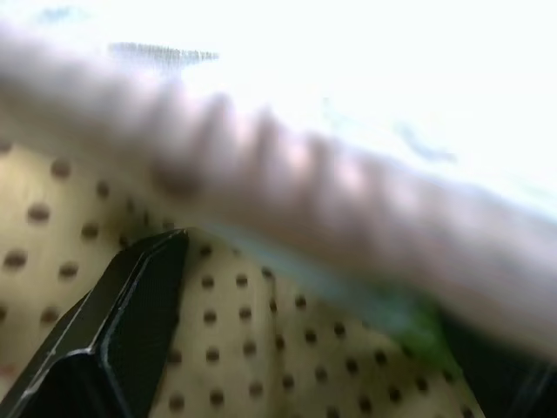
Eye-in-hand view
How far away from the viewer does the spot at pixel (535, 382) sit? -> Roughly 62 mm.
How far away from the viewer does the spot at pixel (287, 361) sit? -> Roughly 95 mm.
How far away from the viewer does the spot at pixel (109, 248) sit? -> Roughly 83 mm.
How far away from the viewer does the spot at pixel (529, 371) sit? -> Roughly 63 mm.
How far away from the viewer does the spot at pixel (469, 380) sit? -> Roughly 76 mm.
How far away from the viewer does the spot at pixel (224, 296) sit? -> Roughly 97 mm.
